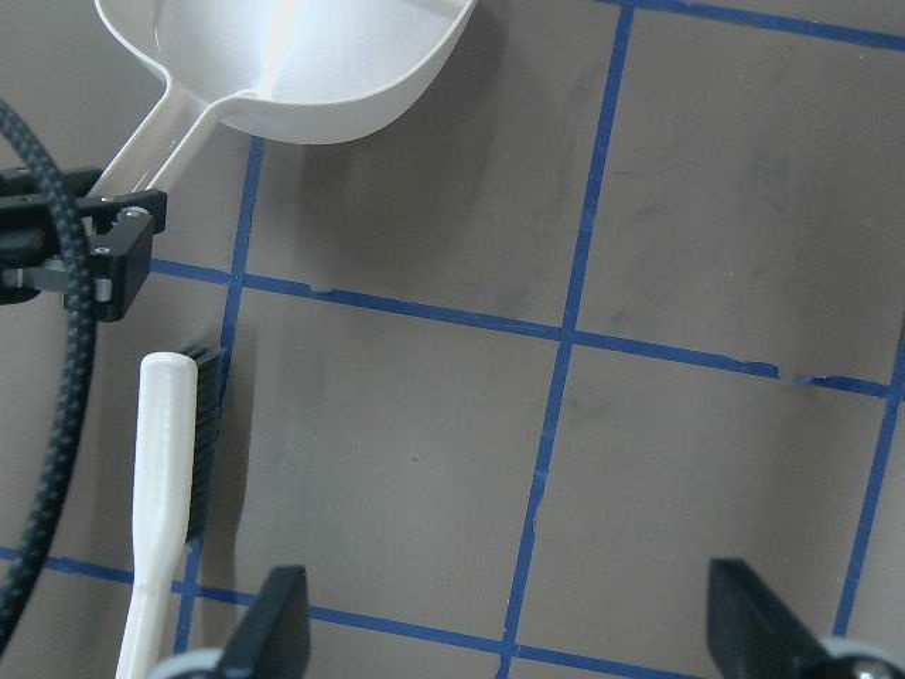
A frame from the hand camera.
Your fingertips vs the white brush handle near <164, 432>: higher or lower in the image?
The fingertips are lower in the image.
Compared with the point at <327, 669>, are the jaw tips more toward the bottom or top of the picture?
The jaw tips are nearer the top of the picture than the point at <327, 669>.
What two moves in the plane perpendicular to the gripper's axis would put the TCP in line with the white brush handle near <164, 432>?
Move the gripper 20.5 centimetres left and 2.8 centimetres down.
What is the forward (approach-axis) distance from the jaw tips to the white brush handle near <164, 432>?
That'd be 27.1 centimetres.
